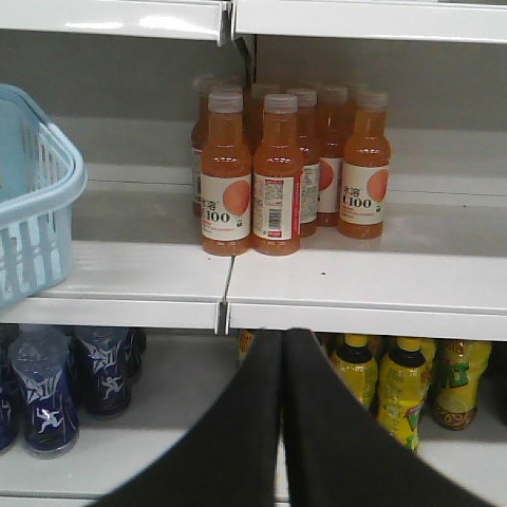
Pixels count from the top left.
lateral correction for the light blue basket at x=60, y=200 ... left
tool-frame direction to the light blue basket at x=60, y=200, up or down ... down
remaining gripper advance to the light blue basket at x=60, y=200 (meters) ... 0.386
